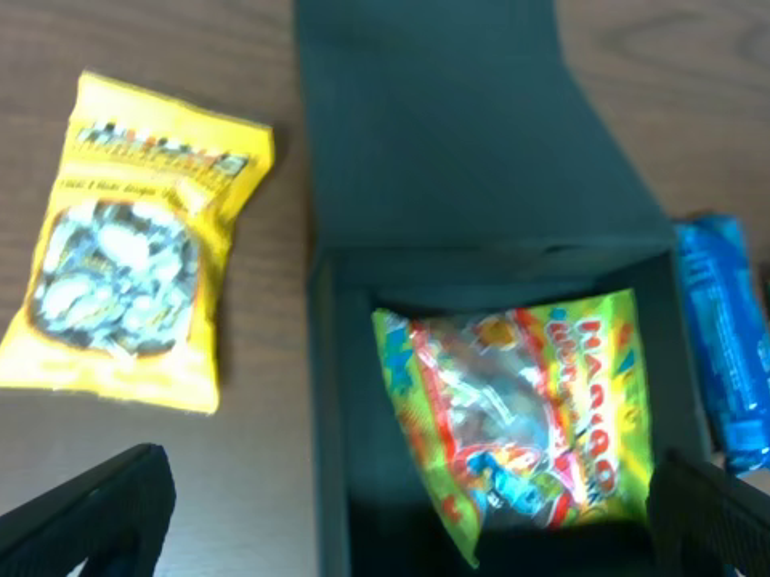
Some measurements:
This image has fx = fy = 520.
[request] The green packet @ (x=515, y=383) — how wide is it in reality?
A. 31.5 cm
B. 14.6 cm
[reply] B
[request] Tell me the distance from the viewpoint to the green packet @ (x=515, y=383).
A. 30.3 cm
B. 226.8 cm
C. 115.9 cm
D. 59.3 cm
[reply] A
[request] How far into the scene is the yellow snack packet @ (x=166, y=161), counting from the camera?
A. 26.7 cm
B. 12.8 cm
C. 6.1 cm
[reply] A
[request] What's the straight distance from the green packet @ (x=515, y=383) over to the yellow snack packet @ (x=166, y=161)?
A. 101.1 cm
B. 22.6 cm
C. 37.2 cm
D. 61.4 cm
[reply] B
